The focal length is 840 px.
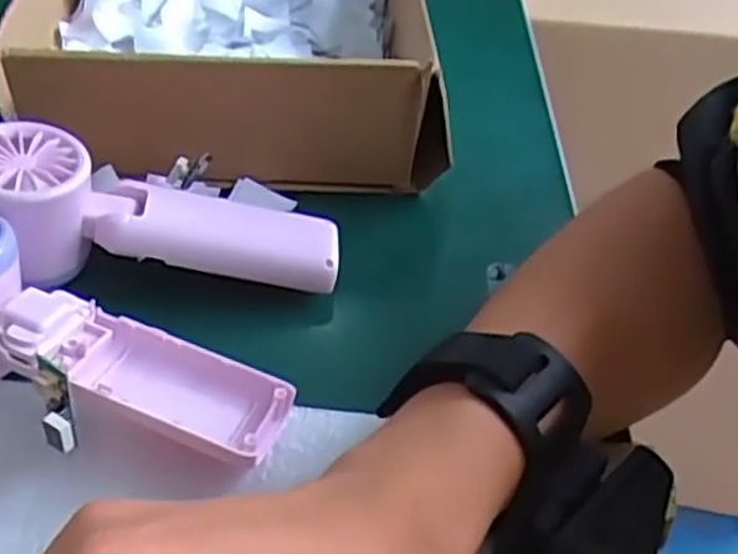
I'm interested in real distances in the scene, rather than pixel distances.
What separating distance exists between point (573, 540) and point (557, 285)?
10.1 centimetres

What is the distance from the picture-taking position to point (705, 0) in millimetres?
1056

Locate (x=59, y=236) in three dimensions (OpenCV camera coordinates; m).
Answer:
(-0.132, -0.017, 0.349)

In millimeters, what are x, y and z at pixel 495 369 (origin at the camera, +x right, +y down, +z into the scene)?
(38, 28, 260)

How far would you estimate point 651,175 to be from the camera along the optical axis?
1.186 feet

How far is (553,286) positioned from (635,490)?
7.7 centimetres

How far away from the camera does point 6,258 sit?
0.308m

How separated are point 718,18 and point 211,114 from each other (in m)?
0.898

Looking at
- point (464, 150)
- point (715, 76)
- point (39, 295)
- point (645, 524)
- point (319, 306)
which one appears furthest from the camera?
point (715, 76)

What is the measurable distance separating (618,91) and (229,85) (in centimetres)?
96.5

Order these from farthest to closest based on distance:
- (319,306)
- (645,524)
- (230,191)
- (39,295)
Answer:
(230,191), (319,306), (39,295), (645,524)

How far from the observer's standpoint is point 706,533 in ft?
3.886

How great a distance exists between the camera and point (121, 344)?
31.7 cm

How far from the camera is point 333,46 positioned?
0.519m

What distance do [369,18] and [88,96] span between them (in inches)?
8.25

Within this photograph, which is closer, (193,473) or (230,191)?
(193,473)

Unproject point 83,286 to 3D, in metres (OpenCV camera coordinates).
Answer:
(-0.130, 0.004, 0.374)

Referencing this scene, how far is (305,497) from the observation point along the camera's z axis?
0.720 ft

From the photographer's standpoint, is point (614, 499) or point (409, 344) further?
point (409, 344)

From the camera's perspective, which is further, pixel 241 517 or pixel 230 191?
pixel 230 191

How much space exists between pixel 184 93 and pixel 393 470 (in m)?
0.228

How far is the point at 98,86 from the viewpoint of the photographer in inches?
15.16

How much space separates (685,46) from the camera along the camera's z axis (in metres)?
1.221
